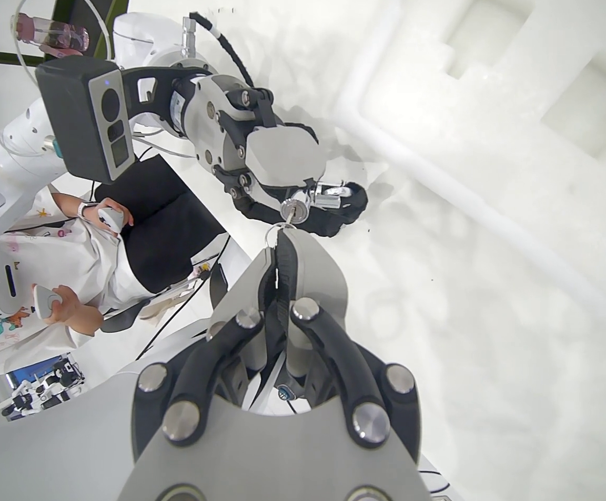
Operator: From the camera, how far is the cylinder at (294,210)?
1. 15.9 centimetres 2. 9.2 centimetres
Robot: 1
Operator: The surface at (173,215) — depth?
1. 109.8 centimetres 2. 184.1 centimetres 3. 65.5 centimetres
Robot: 3
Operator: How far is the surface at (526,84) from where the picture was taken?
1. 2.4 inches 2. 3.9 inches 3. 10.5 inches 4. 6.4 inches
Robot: 4
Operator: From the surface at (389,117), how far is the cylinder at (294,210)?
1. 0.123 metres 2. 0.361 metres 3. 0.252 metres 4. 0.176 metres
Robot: 1
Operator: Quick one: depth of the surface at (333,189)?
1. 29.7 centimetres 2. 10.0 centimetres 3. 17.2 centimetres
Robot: 3
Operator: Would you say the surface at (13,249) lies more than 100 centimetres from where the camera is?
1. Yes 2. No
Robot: 2
